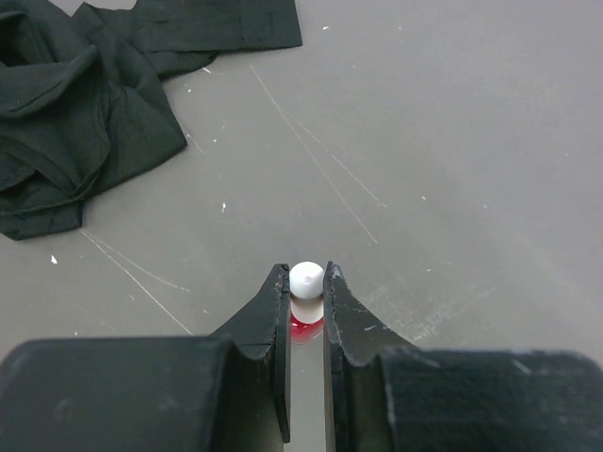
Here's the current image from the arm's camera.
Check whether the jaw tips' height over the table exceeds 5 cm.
yes
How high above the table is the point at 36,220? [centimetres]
1.6 cm
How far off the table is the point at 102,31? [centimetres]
1.6 cm
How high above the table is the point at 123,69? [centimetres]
2.1 cm
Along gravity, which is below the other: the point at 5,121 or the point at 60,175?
the point at 60,175
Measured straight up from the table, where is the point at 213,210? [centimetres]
0.0 cm
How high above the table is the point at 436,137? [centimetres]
0.0 cm
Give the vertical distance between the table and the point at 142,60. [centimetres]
2.1 cm
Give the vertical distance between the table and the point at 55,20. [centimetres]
4.6 cm
